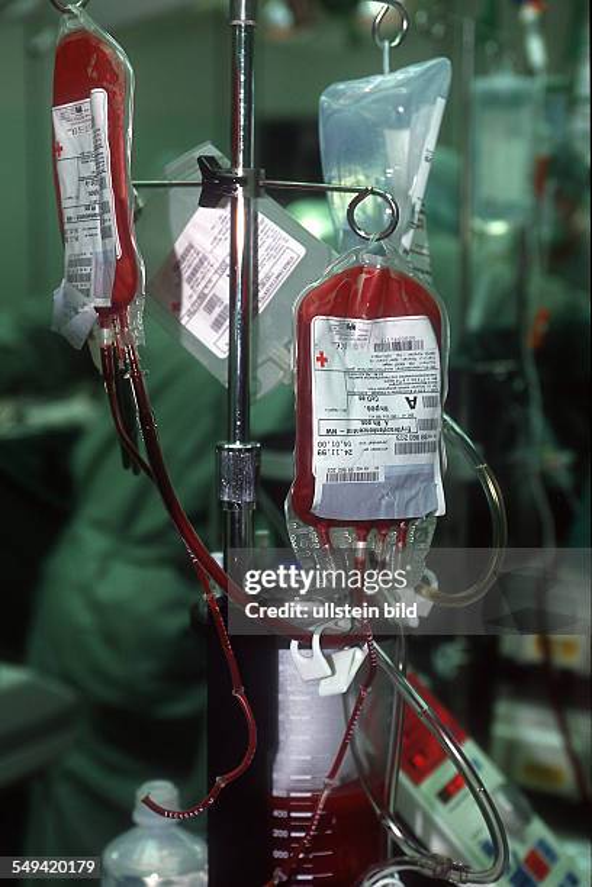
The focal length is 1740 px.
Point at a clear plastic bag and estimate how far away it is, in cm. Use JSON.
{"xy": [205, 274], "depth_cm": 119.6}
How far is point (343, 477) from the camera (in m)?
1.093
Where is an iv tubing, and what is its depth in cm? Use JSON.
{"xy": [193, 552], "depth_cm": 115.4}
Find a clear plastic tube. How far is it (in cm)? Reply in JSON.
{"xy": [473, 786], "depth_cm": 119.4}
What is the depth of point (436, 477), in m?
1.115
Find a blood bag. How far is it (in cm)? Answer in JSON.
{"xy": [93, 176], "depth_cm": 112.5}
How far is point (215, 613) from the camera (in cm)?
115.4
